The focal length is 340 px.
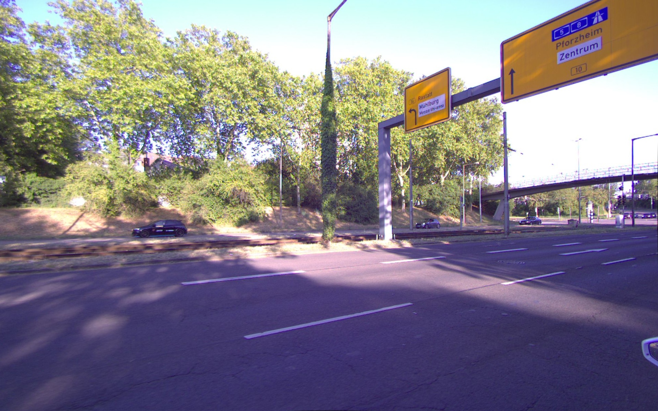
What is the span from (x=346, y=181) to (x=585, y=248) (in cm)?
3756

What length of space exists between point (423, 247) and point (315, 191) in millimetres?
32291

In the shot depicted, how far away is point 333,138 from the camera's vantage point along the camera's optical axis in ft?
49.2

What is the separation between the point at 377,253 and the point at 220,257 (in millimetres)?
5508

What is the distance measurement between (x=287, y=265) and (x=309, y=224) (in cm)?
3047

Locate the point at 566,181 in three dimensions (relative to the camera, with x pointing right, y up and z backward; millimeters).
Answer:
(36818, 4068, -52855)

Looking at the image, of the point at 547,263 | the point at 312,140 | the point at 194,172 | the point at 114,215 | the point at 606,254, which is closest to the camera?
the point at 547,263

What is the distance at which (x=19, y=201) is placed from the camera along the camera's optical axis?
32843 mm

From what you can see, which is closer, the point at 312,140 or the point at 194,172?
the point at 194,172

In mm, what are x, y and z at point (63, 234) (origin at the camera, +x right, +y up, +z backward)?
(-21019, -2021, -26422)

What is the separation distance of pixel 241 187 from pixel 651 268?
31754mm

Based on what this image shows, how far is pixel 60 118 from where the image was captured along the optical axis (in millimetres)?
32384

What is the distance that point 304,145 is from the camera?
161 feet

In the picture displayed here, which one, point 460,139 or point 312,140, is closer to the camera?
point 312,140

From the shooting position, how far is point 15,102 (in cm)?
2654

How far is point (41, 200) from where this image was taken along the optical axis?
3403cm

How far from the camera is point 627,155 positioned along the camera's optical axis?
129 ft

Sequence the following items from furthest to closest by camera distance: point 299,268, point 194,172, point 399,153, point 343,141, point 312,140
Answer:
1. point 399,153
2. point 312,140
3. point 343,141
4. point 194,172
5. point 299,268

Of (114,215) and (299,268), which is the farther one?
(114,215)

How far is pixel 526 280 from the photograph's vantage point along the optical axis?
771 cm

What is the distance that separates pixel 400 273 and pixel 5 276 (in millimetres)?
9490

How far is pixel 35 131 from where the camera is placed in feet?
104

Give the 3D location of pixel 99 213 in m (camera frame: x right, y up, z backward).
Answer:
(-22.05, -0.54, -32.13)
